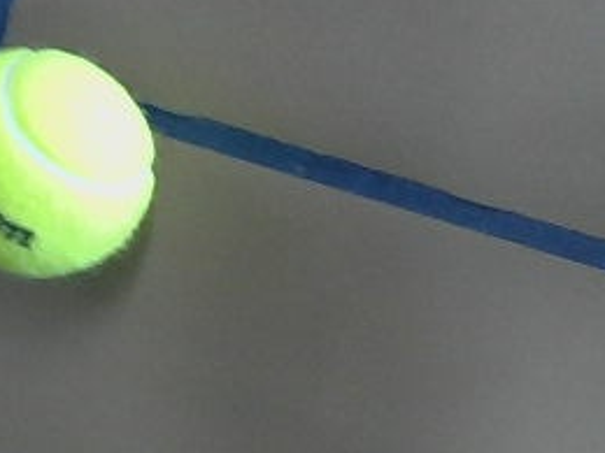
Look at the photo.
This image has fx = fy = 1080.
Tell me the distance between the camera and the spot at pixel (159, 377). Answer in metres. 0.372
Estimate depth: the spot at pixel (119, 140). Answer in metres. 0.321
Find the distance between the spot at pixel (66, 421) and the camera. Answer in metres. 0.379
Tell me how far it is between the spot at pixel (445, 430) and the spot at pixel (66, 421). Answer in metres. 0.130
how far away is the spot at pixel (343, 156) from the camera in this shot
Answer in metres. 0.358
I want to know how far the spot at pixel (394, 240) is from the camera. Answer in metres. 0.357
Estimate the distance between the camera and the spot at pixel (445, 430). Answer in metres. 0.359
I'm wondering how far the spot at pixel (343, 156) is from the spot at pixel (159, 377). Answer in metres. 0.098
